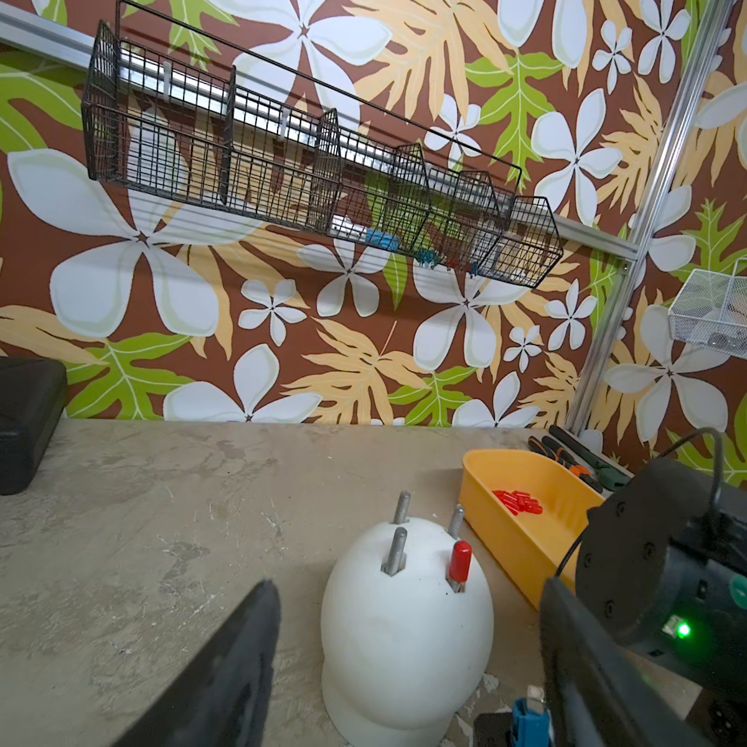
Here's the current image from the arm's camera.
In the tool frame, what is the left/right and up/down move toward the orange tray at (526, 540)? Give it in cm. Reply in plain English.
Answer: The in-plane displacement from the gripper axis to the orange tray at (526, 540) amounts to 11.2 cm right and 23.9 cm down.
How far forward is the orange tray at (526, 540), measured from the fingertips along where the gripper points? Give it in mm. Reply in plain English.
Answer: The orange tray at (526, 540) lies ahead of the gripper tips, along the gripper axis, by 232 mm.
